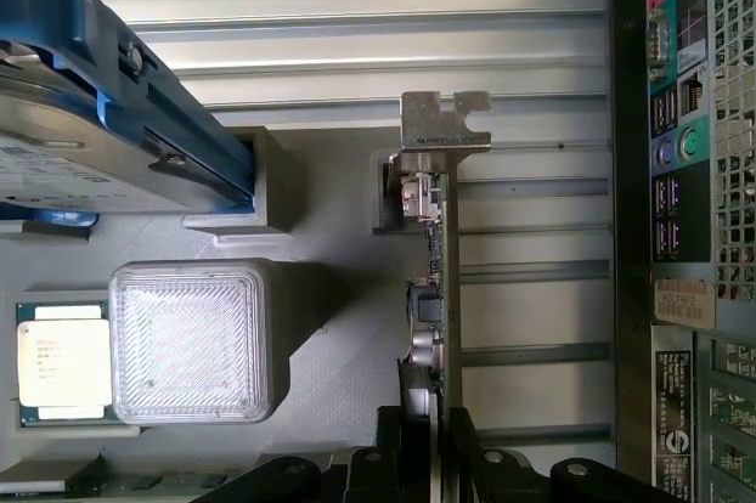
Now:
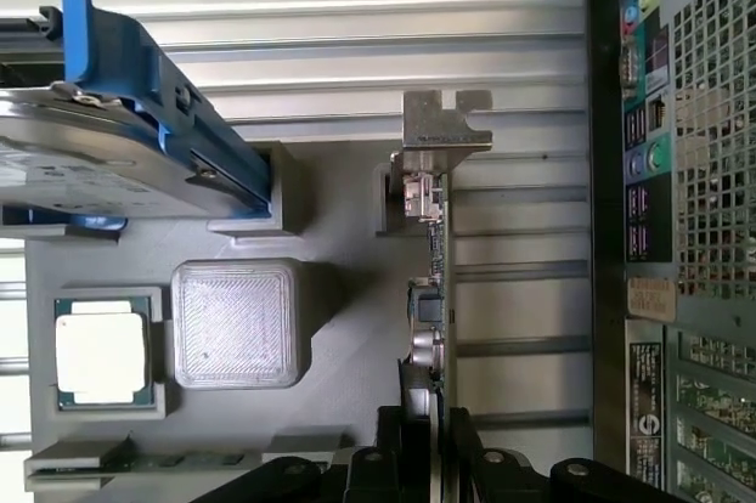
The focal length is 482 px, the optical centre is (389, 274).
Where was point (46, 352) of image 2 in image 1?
[7, 363]
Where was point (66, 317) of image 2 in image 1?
[29, 323]
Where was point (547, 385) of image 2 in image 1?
[562, 397]
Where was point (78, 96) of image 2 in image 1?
out of view
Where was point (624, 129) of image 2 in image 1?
[650, 114]
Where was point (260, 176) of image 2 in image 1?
[242, 166]
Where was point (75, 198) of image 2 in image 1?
[31, 190]
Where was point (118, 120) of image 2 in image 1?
[45, 85]
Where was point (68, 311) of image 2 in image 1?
[31, 317]
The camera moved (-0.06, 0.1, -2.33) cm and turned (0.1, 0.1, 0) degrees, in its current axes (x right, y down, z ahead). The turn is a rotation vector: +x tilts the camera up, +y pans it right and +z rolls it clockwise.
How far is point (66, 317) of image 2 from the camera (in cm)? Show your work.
In image 1: (29, 323)
Lens distortion: small
With the camera's turn undone = (29, 323) rotated by (-0.1, -0.1, 0) degrees = (28, 324)
Parallax in x = 28 - 66 = -38 px
Pixels from centre = 28 - 389 = -361 px
Depth = (focal length · move right - pixels from centre · move ahead) / parallax = (482 · (-0.06) - (-361) · (-2.33)) / (-38) = (-28.92 - 841.13) / (-38) = -870.05 / (-38) = 22.9 cm
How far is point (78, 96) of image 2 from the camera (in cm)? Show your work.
In image 1: out of view, so can't triangulate
Estimated depth ≈ 9.6 cm
